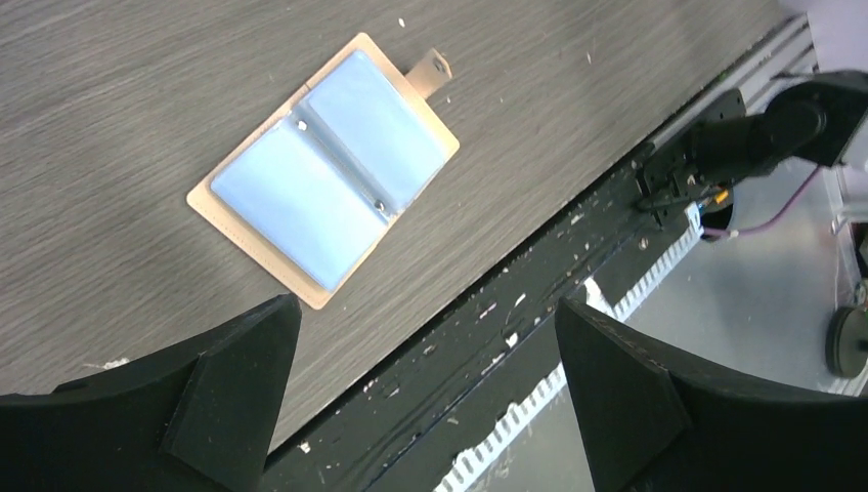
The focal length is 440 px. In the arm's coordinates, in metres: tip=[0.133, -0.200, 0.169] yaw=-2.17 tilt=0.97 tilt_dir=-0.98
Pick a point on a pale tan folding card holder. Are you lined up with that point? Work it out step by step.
Pale tan folding card holder: at (417, 84)
Spot straight below the gripper: (316, 276)
Error right in the picture: about 0.070 m
Error up in the picture: about 0.133 m
Picture right, in the arm's axes = (cos(yaw), sin(yaw)) = (cos(-2.17), sin(-2.17)) = (-0.564, -0.826)
Picture up, in the arm's axes = (-sin(yaw), cos(yaw)) = (0.826, -0.564)
Move = error right * picture right + error up * picture up = 0.070 * (-0.564, -0.826) + 0.133 * (0.826, -0.564) = (0.070, -0.133) m
New position = tip + move = (0.133, -0.200) + (0.070, -0.133) = (0.203, -0.333) m
Length of the move = sqrt(0.070^2 + (-0.133)^2) = 0.150 m
Lined up (within 0.02 m)? 0.150 >= 0.02, so no
